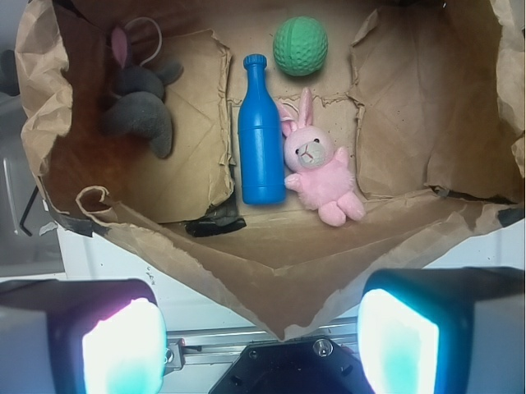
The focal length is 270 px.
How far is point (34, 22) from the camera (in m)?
0.12
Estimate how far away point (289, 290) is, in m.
0.14
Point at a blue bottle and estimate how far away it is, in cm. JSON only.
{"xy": [258, 125], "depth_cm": 20.2}
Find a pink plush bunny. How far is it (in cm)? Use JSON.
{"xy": [322, 180], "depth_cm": 20.2}
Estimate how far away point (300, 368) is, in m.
0.23
